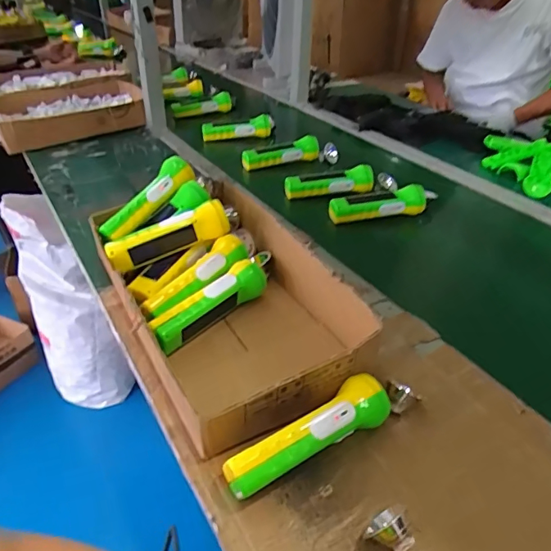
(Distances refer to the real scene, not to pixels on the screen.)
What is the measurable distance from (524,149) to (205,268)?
2.570ft

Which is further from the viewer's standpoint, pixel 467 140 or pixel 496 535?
pixel 467 140

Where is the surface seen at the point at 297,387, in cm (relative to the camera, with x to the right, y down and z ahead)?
(2.1, 10.5, 44.3)

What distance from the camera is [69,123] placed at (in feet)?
3.562

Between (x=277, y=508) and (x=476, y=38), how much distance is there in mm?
1699

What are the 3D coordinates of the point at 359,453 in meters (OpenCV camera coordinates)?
(0.081, 0.170, 0.452)

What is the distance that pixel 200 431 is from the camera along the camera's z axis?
1.371ft

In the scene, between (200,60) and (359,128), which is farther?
(200,60)

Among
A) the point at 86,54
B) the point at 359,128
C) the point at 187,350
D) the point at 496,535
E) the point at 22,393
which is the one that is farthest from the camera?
the point at 86,54

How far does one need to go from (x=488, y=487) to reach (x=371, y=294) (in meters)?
0.279

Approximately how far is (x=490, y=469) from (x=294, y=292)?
0.977 ft

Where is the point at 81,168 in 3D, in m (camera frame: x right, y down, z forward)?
(-0.410, -0.227, 0.992)

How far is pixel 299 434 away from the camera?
16.56 inches

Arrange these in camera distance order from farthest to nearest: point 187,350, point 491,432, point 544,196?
1. point 544,196
2. point 187,350
3. point 491,432

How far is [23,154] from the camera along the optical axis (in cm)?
104.3

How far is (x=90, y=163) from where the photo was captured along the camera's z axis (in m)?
1.013

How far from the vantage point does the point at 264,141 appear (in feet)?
3.939

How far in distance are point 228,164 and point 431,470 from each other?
1107 millimetres

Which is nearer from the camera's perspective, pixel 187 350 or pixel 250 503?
pixel 250 503

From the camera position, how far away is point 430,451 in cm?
45.6

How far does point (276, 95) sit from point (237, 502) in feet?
4.397

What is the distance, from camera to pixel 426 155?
3.640 ft

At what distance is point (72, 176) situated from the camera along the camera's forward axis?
0.952 m
